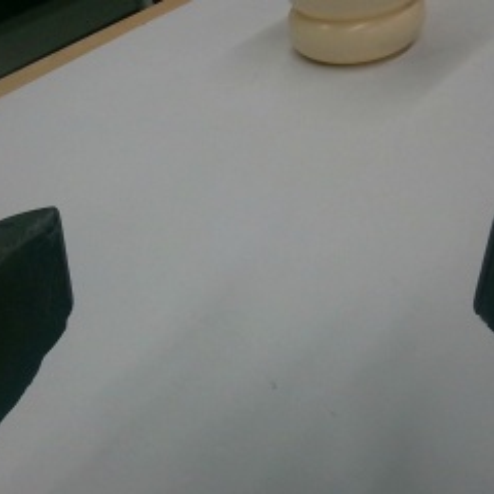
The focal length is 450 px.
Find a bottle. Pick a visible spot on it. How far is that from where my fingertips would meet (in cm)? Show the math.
Where the fingertips would meet: at (262, 227), depth ≈ 10.8 cm
Bottle: at (346, 31), depth ≈ 31.4 cm
Forward = object depth − fingertip depth = 31.4 − 10.8 = 20.6 cm
Right of the fingertips ≈ 6.8 cm
Down from the fingertips ≈ -14.8 cm
Distance = √(forward² + right² + down²) = √(20.6² + 6.8² + (-14.8)²) = 26.3 cm
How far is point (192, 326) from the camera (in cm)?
20.1
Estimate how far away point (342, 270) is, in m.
0.209
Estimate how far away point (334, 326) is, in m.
0.189
